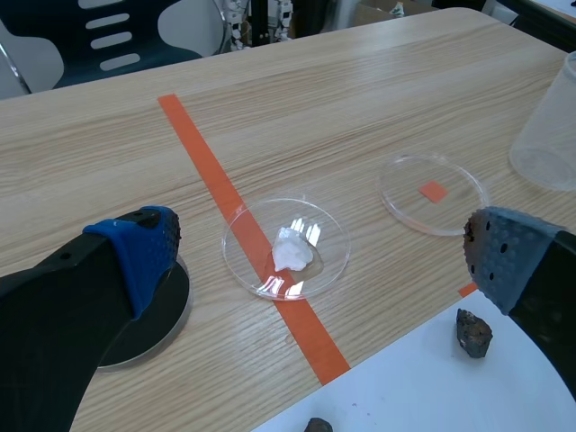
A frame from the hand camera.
Report the depth value at the surface at <83, 137>. Measure in inches. Number only. -> 12.8
The surface at <132, 143>: how much farther than the surface at <138, 388>? Measure in inches. Number only. -> 5.1
Is it the case that the surface at <355, 374> lies farther from the camera than the surface at <427, 217>? Answer yes or no. -> no
Could you estimate how far the surface at <78, 154> is from the camera? Measure in inches. Number only. -> 12.2
Quick one: depth of the surface at <280, 68>? Measure in inches. Number only. -> 16.7
distance from the surface at <78, 154> to the surface at <427, 217>? Measure in inches. Number only. -> 11.9
Roughly how far is the surface at <280, 68> from the surface at <83, 137> in the actual scene? Measure in inches. Number only. -> 9.1
